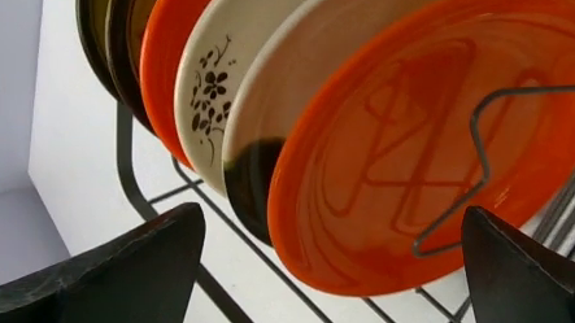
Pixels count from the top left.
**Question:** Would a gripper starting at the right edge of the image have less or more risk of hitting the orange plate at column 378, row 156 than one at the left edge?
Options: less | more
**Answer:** more

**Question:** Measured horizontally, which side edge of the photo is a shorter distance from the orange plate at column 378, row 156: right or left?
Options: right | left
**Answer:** right

